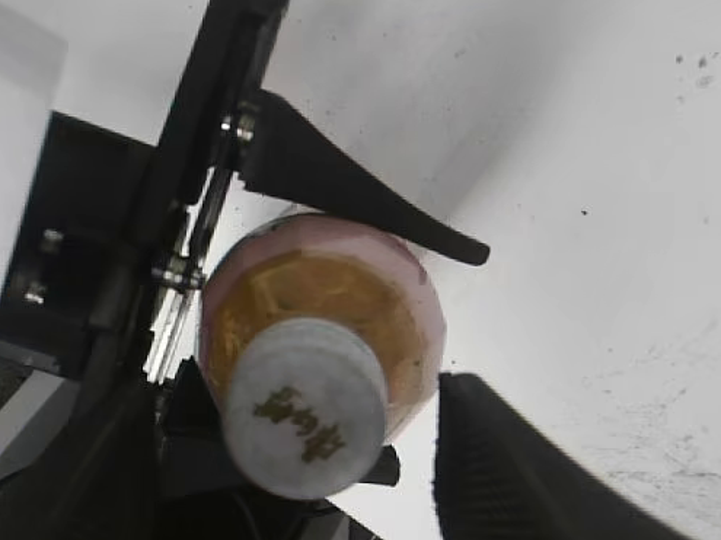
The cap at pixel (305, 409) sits 0.2 inches from the gripper's fingertips.
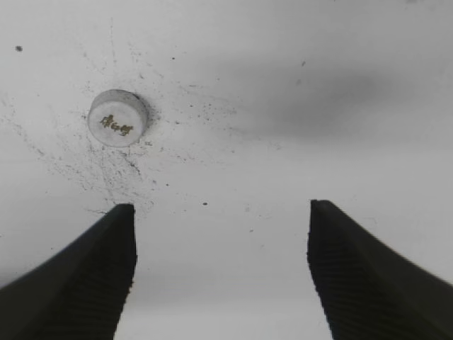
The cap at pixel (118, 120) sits 3.5 inches from the gripper's fingertips.
